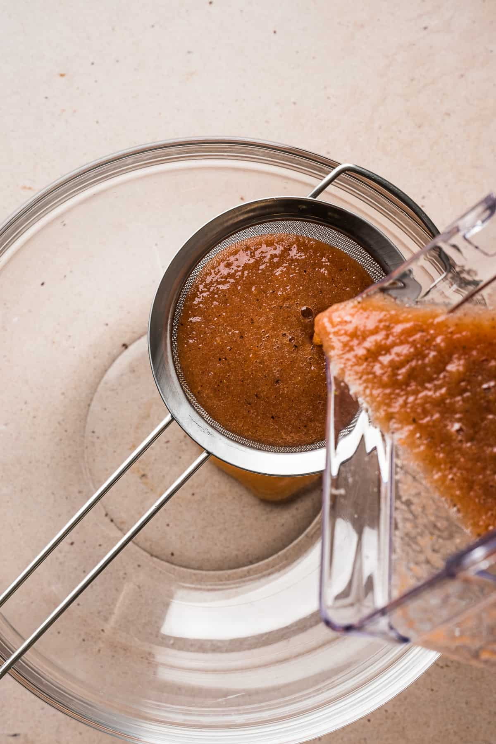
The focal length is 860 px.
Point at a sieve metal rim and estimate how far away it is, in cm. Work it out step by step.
Location: (172, 299)
Edge pixels: (201, 446), (288, 196)
Apparent span = sqrt((288 - 201)**2 + (446 - 196)**2) = 265 px
True span ~ 12.3 cm
Depth = focal length * true span / apparent span = 860 * 12.3 / 265 = 39.9 cm
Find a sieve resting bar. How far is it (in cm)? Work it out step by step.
Location: (381, 185)
Edge pixels: (328, 173), (438, 230)
Apparent span = sqrt((438 - 328)**2 + (230 - 173)**2) = 124 px
True span ~ 5.7 cm
Depth = focal length * true span / apparent span = 860 * 5.7 / 124 = 39.5 cm
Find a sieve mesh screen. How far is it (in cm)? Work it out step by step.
Location: (253, 233)
Edge pixels: (207, 420), (309, 222)
Apparent span = sqrt((309 - 207)**2 + (420 - 222)**2) = 223 px
True span ~ 10.5 cm
Depth = focal length * true span / apparent span = 860 * 10.5 / 223 = 40.5 cm
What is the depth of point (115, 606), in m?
0.443
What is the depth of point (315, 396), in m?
0.388
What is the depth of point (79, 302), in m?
0.450
